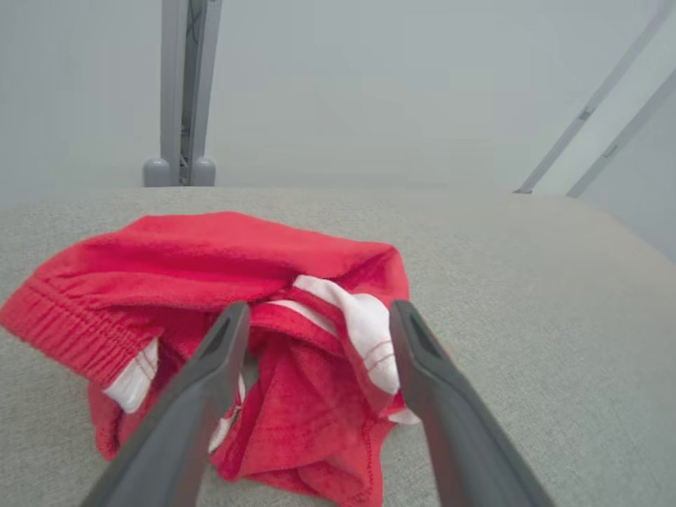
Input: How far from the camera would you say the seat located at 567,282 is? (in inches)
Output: 15.5 in
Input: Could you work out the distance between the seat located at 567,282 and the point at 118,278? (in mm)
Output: 427 mm
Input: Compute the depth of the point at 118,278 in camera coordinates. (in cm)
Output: 12.0 cm
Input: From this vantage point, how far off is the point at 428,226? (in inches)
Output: 15.0 in
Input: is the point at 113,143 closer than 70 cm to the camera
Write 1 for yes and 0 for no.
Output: 1
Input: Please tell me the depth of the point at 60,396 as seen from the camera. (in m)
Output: 0.163 m
